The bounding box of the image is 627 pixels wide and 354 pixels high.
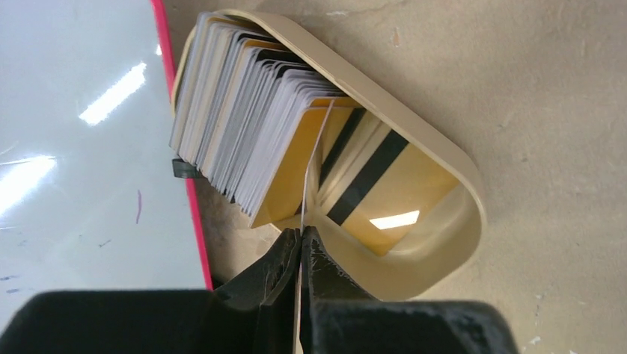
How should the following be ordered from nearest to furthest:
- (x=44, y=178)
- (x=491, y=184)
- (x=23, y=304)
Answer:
(x=491, y=184)
(x=44, y=178)
(x=23, y=304)

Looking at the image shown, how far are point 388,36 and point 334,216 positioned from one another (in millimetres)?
119

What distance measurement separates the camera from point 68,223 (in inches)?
8.81

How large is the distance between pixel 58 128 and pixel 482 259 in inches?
10.61

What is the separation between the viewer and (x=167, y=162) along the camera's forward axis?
0.218 metres

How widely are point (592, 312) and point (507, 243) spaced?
62 millimetres

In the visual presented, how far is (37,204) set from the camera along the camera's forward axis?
21.1cm

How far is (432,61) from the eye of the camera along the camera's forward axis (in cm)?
16.6

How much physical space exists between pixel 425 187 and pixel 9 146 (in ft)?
0.806

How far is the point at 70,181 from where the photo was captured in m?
0.209

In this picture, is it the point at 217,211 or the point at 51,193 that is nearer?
the point at 51,193

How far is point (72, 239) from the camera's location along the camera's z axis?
0.757 ft

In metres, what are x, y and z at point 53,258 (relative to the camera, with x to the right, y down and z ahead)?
(-0.190, 0.060, 0.235)

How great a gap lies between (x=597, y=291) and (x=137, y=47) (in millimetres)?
292

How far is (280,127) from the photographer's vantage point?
0.157m

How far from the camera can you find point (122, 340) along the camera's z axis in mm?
30

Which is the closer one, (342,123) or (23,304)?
(342,123)

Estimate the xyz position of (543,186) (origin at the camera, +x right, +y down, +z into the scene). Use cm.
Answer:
(12.2, 0.5, 16.6)

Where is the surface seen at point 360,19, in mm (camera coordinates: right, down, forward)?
(25, -85, 173)

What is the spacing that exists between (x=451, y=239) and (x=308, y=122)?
0.111 m

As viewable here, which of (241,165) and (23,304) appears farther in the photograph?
(23,304)

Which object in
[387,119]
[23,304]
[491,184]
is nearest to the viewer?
[387,119]

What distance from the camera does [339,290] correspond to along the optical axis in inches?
2.99
